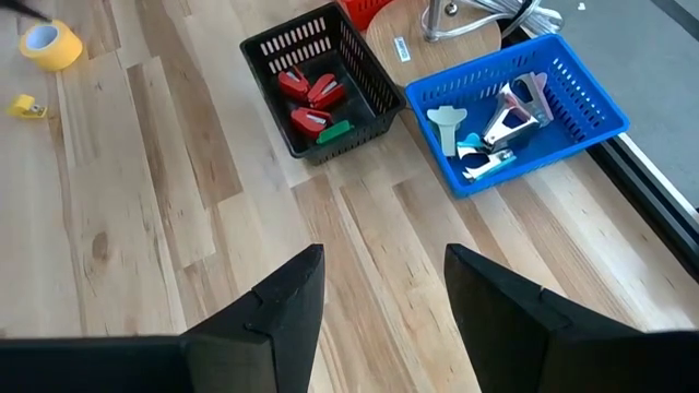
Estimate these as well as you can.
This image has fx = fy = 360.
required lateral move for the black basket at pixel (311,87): left
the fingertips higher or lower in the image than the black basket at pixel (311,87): lower
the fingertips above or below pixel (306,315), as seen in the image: above
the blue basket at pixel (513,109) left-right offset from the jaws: 0.140 metres right
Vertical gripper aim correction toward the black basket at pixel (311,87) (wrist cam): up
